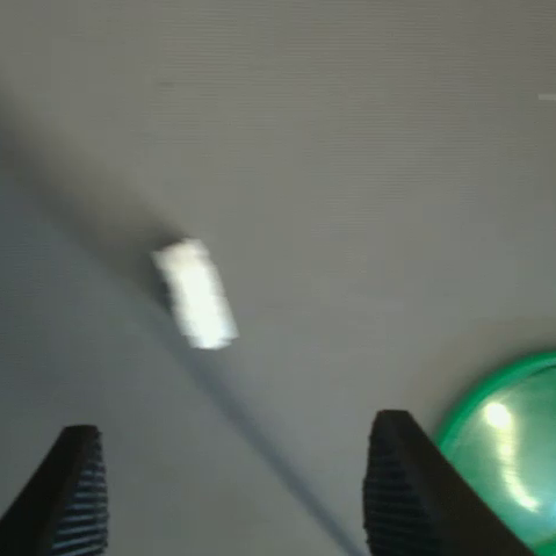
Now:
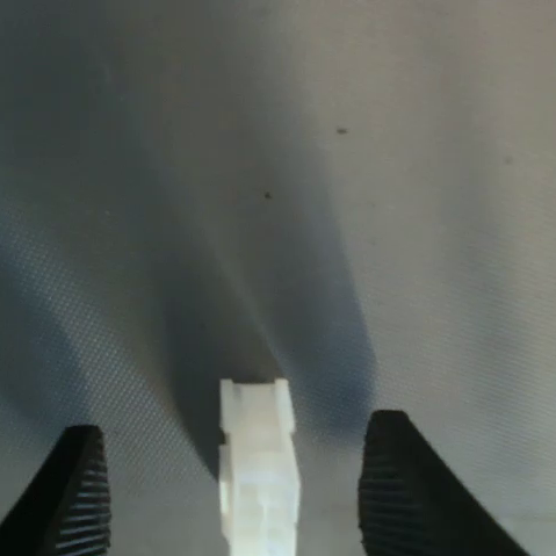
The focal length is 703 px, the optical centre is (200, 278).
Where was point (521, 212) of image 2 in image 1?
[264, 91]
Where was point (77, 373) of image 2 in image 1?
[67, 281]
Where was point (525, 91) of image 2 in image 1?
[232, 28]
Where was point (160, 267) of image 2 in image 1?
[88, 197]
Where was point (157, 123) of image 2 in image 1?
[53, 116]
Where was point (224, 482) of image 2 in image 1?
[176, 310]
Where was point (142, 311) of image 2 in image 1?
[88, 228]
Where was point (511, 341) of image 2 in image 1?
[296, 165]
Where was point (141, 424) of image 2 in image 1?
[116, 300]
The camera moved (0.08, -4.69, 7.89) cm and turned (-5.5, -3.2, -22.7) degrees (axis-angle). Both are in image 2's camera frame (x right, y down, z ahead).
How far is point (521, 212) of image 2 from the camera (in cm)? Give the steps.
In image 1: (264, 91)
Lens distortion: small
Corrected for the turn = (264, 91) rotated by (5.5, 3.2, 22.7) degrees = (389, 65)
Shift in y = 65 - 212 = -147 px
Pixels from centre = 65 - 278 = -213 px
Depth = (focal length · move down - pixels from centre · move ahead) / shift = (703 · (-4.69) - (-213) · 7.89) / (-147) = (-3297.07 - (-1680.57)) / (-147) = -1616.5 / (-147) = 11.0 cm
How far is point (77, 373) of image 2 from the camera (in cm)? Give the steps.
In image 1: (67, 281)
Lens distortion: small
Corrected for the turn = (67, 281) rotated by (5.5, 3.2, 22.7) degrees = (128, 171)
Shift in y = 171 - 373 = -202 px
Pixels from centre = 171 - 278 = -107 px
Depth = (focal length · move down - pixels from centre · move ahead) / shift = (703 · (-4.69) - (-107) · 7.89) / (-202) = (-3297.07 - (-844.23)) / (-202) = -2452.84 / (-202) = 12.1 cm
